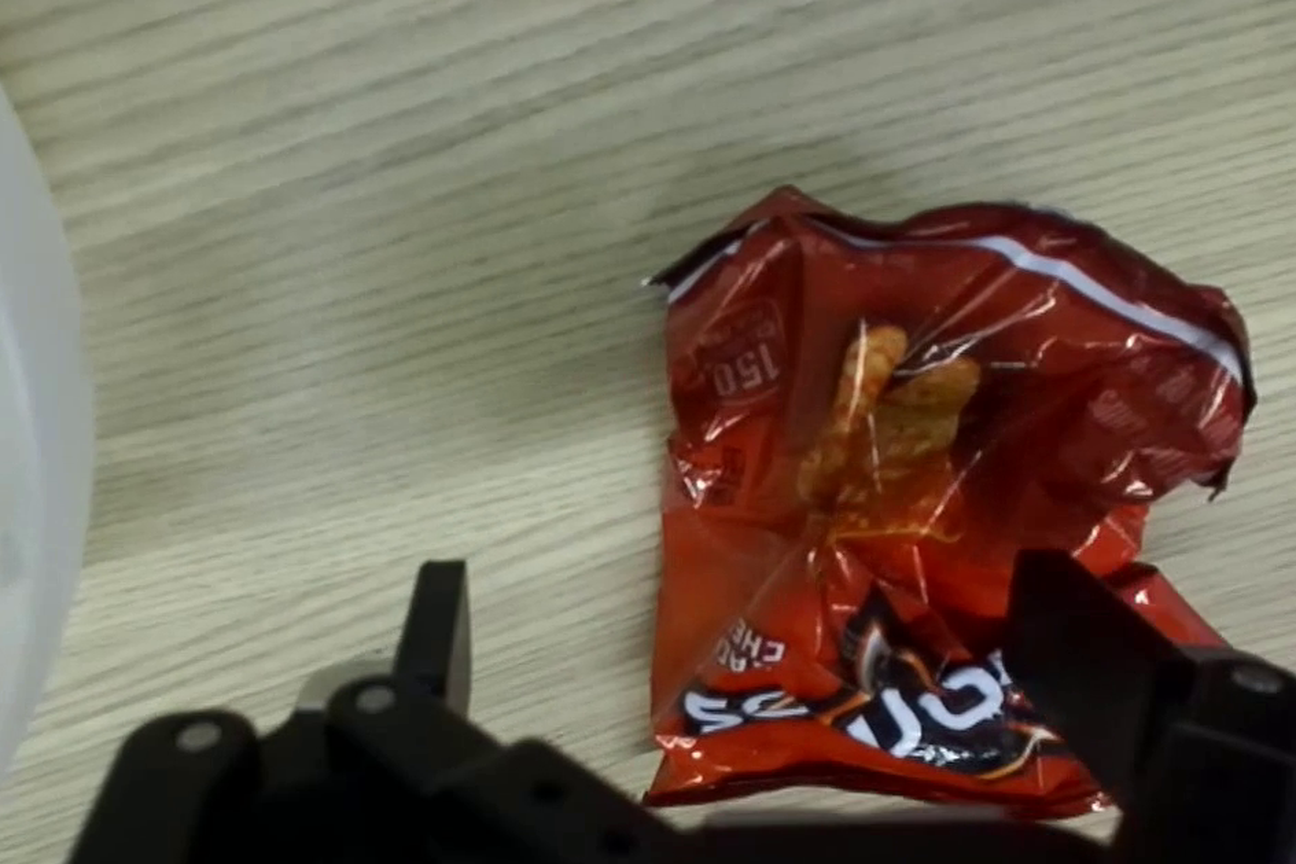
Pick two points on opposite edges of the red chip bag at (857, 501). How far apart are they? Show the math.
Physical size: about 9.0 cm
Opposite edges: (661, 494), (1148, 512)
Size in the image = sqrt((1148 - 661)^2 + (512 - 494)^2) = 487 px
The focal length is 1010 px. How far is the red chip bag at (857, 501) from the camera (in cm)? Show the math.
Distance = focal length * physical size / size in the image = 1010 * 9.0 / 487 = 18.7 cm
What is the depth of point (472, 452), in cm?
21.5
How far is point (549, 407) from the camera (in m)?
0.212
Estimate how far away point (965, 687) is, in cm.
18.6
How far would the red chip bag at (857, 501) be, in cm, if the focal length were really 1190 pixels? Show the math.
Distance = focal length * physical size / size in the image = 1190 * 9.0 / 487 = 22.0 cm
